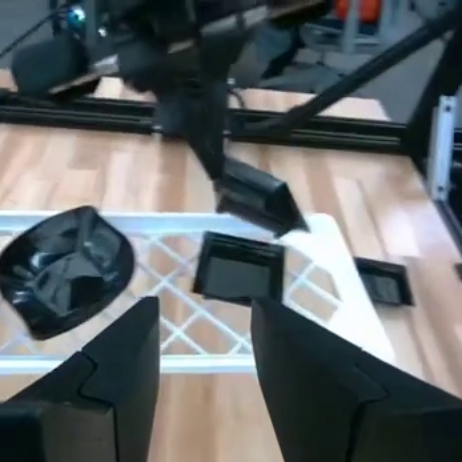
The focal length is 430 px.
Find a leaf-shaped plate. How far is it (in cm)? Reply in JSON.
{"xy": [63, 270], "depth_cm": 28.2}
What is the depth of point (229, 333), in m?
0.29
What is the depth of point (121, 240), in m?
0.31
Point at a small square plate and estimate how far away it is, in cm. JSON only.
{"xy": [240, 264], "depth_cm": 32.0}
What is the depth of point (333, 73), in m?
2.29
